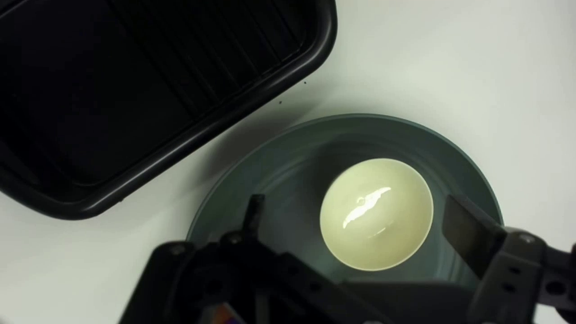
point (41, 89) distance to camera: 22.7 centimeters
lens-to-point (193, 61) distance: 23.5 centimeters
point (194, 177) z distance from camera: 25.4 centimeters
point (13, 245) camera range: 24.8 centimeters
